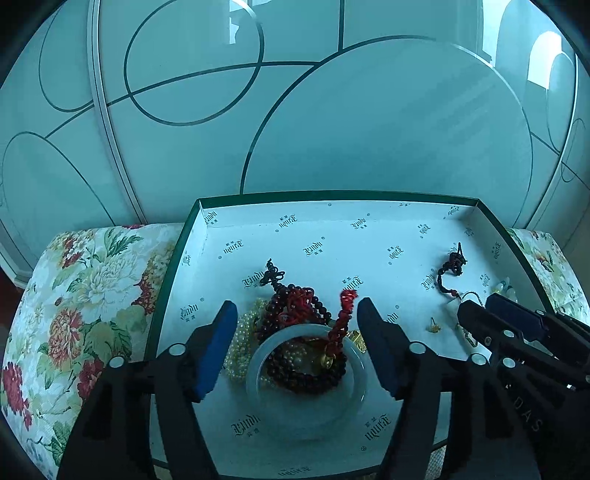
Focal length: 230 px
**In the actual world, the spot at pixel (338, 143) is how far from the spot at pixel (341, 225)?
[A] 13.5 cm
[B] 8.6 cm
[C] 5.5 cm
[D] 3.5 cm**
B

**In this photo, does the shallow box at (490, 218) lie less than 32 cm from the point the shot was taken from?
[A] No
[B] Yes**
B

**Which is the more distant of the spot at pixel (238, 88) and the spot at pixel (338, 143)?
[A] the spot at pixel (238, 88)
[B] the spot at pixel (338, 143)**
B

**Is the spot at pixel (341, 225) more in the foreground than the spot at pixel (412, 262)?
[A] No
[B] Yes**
A

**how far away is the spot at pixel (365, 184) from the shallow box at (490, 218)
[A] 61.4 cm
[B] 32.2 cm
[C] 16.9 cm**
C

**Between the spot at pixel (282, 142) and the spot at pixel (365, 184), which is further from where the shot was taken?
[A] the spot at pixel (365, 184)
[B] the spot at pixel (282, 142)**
A

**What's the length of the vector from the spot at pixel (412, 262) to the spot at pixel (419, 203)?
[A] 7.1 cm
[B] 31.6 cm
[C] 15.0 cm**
A

